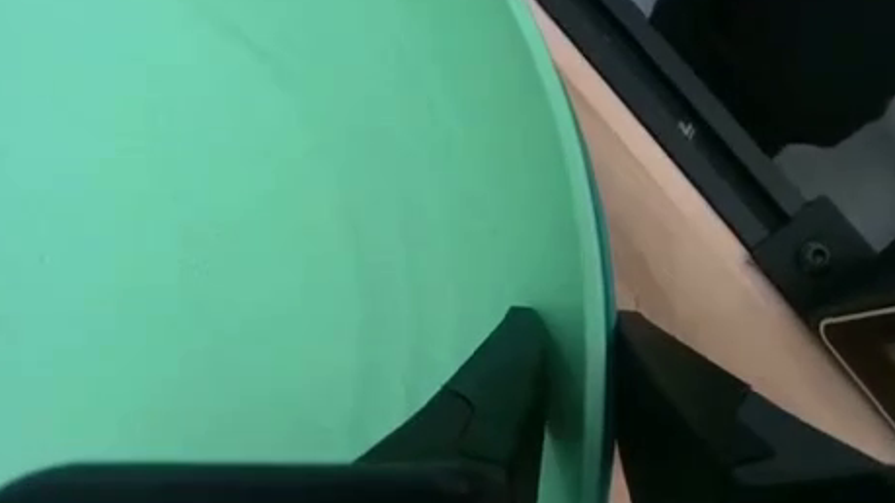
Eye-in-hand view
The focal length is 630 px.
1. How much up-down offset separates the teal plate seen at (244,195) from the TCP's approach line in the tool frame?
1.4cm up
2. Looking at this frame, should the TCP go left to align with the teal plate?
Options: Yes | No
Yes
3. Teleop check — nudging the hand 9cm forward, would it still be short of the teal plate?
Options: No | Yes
No
